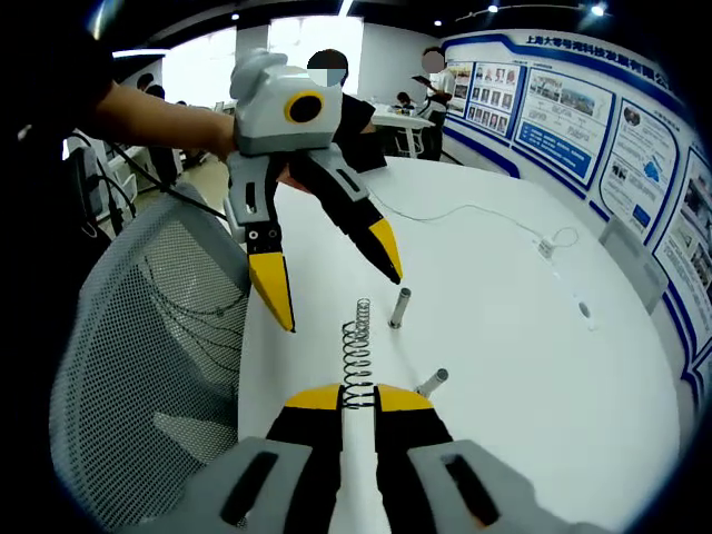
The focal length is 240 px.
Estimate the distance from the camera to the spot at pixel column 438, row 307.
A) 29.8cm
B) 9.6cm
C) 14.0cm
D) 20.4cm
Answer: A) 29.8cm
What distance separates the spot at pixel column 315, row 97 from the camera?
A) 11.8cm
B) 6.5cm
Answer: A) 11.8cm
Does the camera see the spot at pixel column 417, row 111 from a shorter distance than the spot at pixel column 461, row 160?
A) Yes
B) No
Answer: A) Yes
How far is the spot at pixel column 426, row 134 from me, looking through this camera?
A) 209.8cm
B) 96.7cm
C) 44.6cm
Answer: A) 209.8cm
